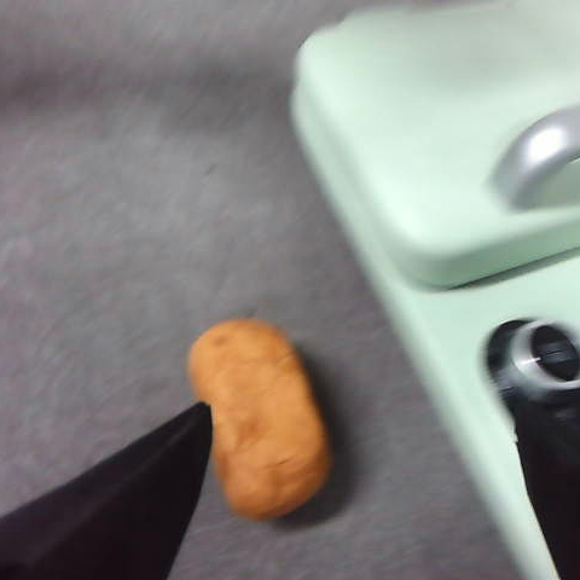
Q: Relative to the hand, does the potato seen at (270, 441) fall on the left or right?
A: My answer: left.
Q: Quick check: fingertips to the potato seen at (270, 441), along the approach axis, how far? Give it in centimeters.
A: The potato seen at (270, 441): 9 cm.
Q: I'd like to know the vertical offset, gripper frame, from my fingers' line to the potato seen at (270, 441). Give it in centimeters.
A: It's 7 cm down.
